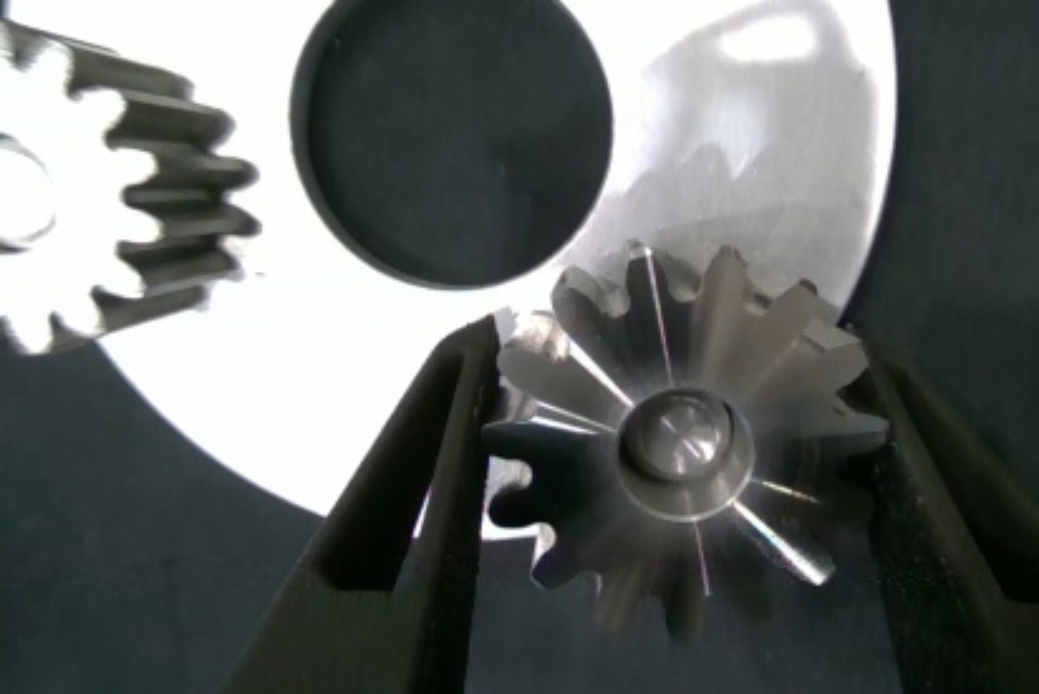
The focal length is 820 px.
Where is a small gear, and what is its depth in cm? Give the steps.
Position in the image: (679, 425)
Edges: (604, 621), (744, 264)
Apparent size = sqrt((744 - 604)^2 + (621 - 264)^2) = 383 px
Physical size: about 4.7 cm
Distance from the camera = focal length * physical size / apparent size = 820 * 4.7 / 383 = 10.1 cm
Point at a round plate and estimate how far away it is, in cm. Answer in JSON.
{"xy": [730, 11], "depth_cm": 12.6}
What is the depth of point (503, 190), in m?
0.14
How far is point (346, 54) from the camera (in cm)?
13.2
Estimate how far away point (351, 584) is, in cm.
8.1
